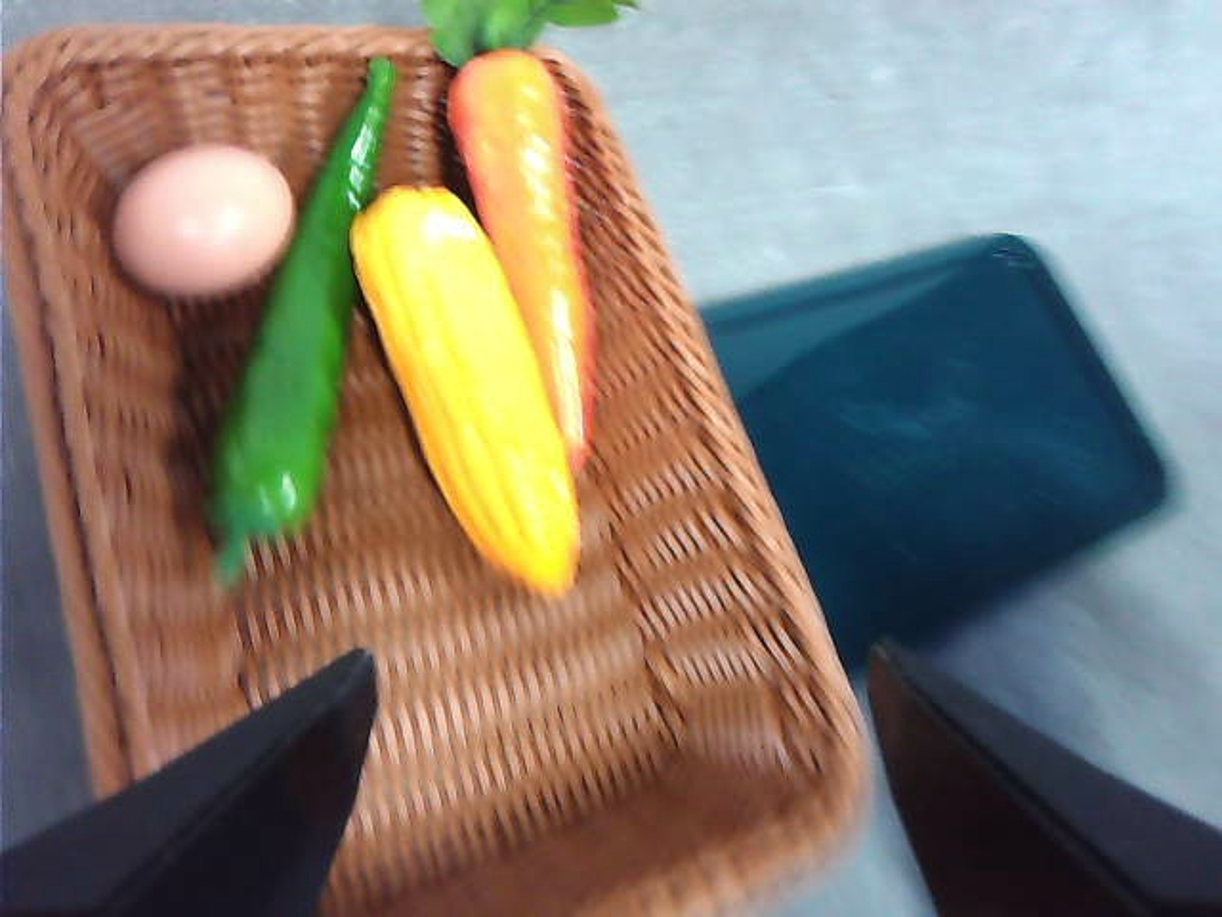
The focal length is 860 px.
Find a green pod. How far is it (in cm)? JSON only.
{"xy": [287, 373], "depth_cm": 27.1}
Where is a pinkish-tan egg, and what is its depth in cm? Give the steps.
Pixel: (201, 216)
Opposite edges: (204, 146), (204, 298)
Size in the image = 298 - 146 = 152 px
True size ~ 4.8 cm
Distance = focal length * true size / size in the image = 860 * 4.8 / 152 = 27.2 cm
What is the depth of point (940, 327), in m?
0.43
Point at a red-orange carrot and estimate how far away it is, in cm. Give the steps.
Pixel: (522, 211)
Opposite edges: (489, 53), (591, 383)
Size in the image = sqrt((591 - 489)**2 + (383 - 53)**2) = 345 px
True size ~ 11.8 cm
Distance = focal length * true size / size in the image = 860 * 11.8 / 345 = 29.4 cm
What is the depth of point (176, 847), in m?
0.08
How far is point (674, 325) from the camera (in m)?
0.30
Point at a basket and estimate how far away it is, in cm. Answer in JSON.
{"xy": [726, 631], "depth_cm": 28.8}
